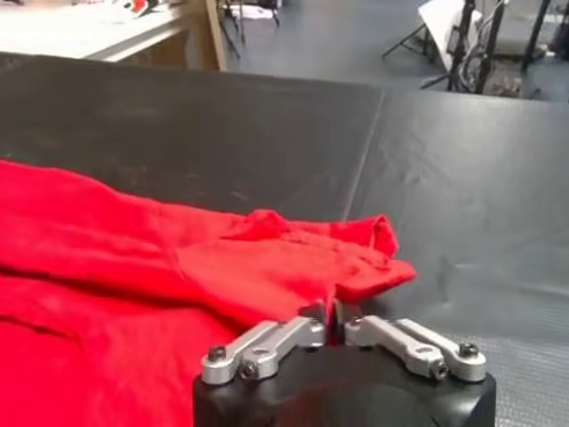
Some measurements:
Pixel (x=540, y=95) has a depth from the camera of 245 centimetres.
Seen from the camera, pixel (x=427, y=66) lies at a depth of 297 centimetres.
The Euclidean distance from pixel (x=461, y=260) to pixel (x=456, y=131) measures 22 centimetres.
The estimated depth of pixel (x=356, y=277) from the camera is 26 centimetres.
